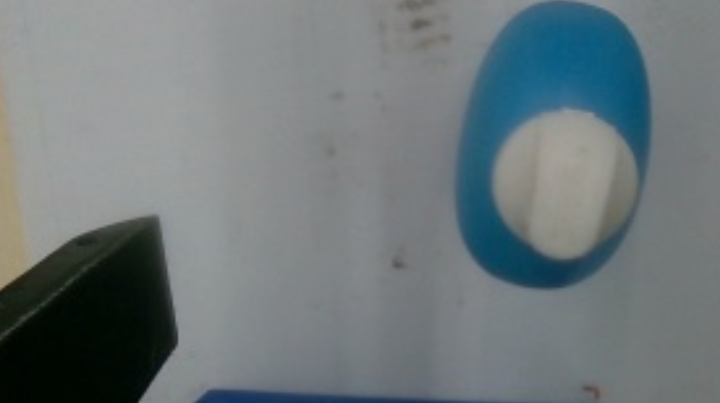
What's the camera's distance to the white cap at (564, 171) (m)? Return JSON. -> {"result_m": 0.125}
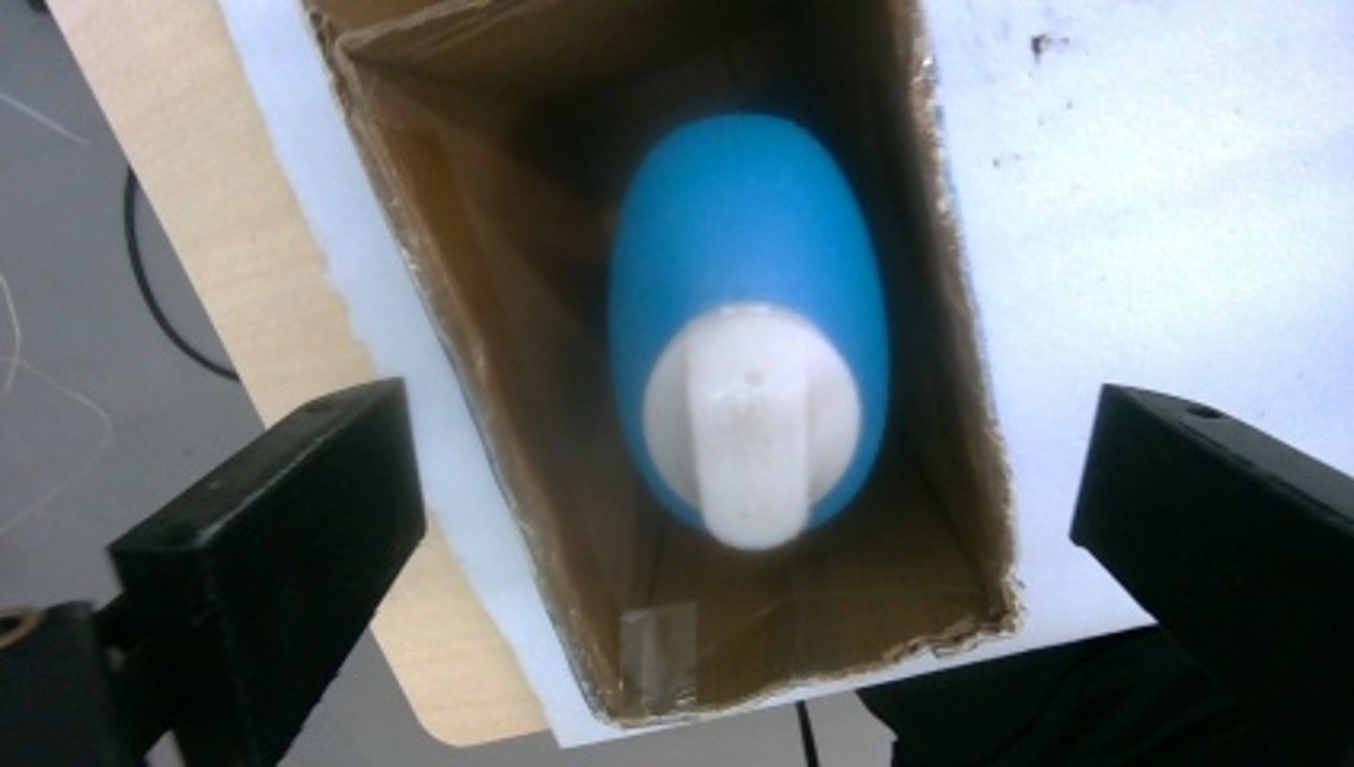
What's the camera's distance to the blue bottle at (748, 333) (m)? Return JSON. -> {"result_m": 0.103}
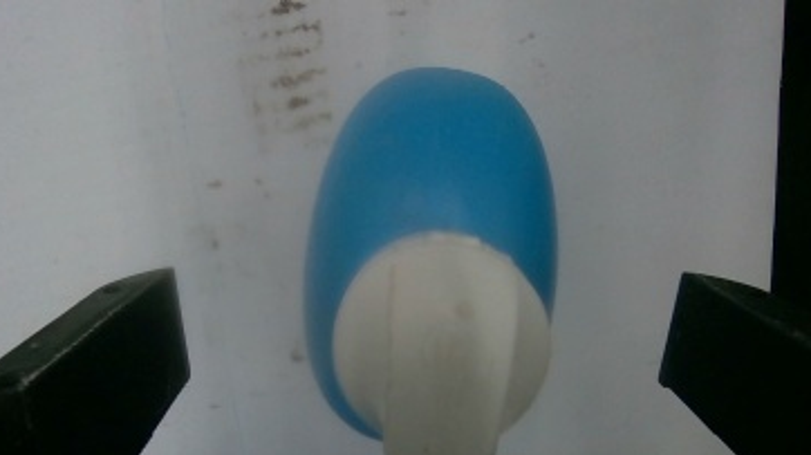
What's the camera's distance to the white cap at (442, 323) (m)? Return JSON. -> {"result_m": 0.066}
